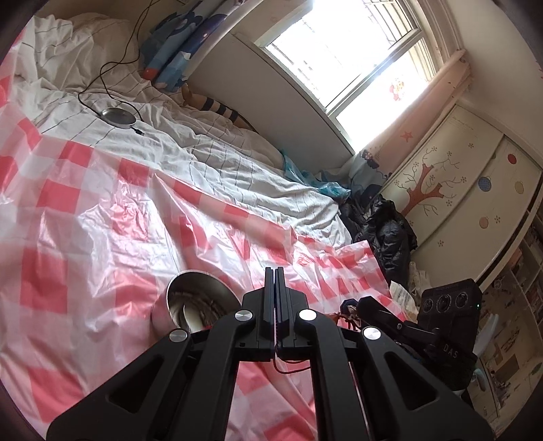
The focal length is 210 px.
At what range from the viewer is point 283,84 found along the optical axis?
3.013 ft

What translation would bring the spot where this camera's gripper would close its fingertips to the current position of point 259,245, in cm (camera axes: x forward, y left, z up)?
(32.7, 2.1, -1.9)

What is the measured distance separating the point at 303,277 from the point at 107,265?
0.397 meters

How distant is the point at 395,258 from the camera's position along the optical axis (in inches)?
33.34

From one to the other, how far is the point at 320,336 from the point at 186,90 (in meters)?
0.936

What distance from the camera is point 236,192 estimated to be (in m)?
0.559

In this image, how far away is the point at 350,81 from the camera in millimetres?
1170

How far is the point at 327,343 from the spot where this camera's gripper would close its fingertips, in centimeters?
7.4

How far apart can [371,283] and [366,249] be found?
14.8cm

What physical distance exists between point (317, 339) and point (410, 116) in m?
1.643

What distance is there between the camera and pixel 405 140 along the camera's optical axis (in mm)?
1179

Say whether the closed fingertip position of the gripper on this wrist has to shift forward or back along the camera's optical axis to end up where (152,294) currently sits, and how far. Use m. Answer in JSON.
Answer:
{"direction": "forward", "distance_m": 0.070}

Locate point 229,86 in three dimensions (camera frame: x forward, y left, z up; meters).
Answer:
(0.836, 0.191, 0.636)

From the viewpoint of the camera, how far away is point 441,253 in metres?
1.176

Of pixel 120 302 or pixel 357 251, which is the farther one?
pixel 357 251

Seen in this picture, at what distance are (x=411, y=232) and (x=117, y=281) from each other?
1451 millimetres

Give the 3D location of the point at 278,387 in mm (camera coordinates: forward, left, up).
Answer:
(203, -12, -212)

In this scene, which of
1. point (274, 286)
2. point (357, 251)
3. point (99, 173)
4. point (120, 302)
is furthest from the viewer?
point (357, 251)

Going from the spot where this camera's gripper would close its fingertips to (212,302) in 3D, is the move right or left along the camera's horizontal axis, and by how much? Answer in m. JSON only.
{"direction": "left", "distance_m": 0.071}

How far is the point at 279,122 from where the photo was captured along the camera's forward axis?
41.44 inches

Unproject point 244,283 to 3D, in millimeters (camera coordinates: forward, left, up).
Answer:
(298, 37, -92)

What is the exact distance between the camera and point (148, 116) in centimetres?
48.1

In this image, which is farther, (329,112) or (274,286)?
(329,112)

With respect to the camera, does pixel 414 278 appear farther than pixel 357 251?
Yes

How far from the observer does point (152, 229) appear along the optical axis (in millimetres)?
268

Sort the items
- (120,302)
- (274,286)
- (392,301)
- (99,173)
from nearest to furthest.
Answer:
(274,286) < (120,302) < (99,173) < (392,301)

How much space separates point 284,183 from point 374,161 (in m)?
0.823
